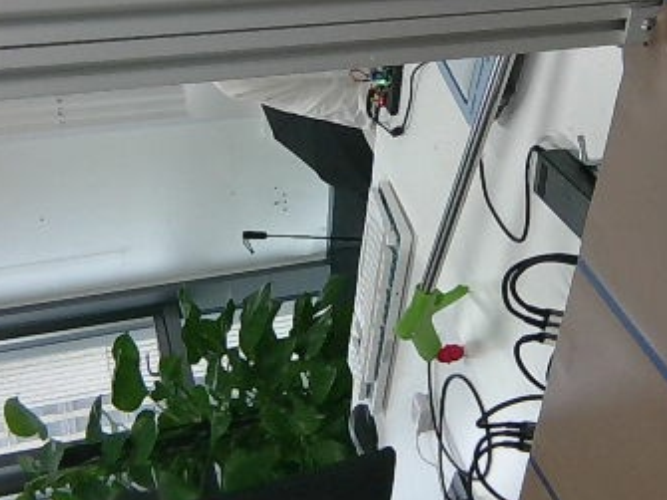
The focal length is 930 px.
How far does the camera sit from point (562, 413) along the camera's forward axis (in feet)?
2.661

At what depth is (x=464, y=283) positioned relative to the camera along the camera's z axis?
1.176 metres

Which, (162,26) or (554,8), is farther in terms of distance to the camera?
(554,8)

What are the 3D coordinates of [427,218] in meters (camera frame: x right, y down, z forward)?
(0.129, -0.044, 1.271)

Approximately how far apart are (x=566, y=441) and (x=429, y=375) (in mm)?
546

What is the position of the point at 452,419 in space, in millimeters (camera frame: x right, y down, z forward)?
(164, 231, 1288)

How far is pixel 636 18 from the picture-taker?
567 mm

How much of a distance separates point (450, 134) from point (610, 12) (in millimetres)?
576

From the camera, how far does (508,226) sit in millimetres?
1023

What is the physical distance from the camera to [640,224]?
0.644 meters

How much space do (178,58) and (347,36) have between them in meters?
0.096

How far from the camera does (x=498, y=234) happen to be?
3.457ft

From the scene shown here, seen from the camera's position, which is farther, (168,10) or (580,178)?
(580,178)

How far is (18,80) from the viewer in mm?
484

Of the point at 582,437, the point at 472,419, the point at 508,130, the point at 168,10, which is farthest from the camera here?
the point at 472,419

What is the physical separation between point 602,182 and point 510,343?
0.427 meters

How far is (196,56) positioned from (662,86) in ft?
0.994

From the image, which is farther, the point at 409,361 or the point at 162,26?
the point at 409,361

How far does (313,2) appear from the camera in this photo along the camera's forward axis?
507mm

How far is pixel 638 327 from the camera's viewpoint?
0.671 meters

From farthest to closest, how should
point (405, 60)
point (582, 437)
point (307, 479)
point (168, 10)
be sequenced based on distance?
point (307, 479) → point (582, 437) → point (405, 60) → point (168, 10)

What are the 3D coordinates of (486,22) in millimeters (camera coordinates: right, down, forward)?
(91, -135, 540)

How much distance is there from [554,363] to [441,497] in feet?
2.102
